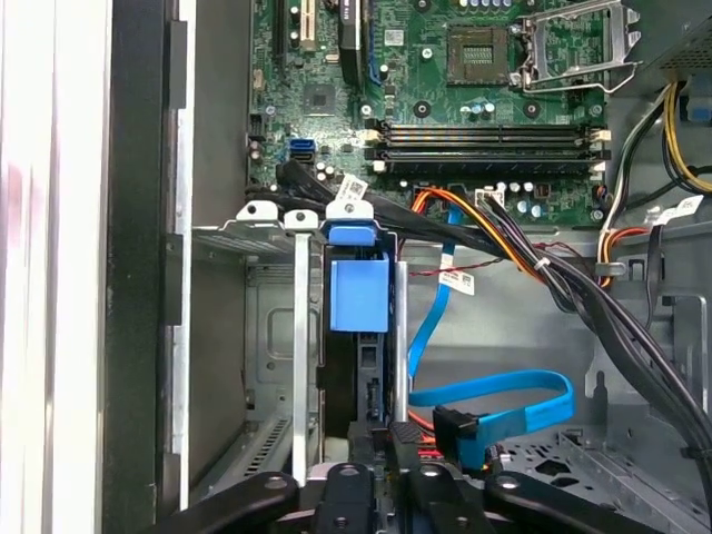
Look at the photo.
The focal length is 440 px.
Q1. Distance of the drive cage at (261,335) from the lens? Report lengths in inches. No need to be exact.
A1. It's 12 in away.

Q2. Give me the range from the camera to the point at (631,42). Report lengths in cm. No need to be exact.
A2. Depth: 27 cm.

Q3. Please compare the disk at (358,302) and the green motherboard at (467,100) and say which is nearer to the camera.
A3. That's the disk.

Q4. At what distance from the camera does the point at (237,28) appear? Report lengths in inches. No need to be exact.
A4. Around 11 in.

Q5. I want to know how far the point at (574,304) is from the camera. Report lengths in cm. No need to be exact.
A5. Around 23 cm.

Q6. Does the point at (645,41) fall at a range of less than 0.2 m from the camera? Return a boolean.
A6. false

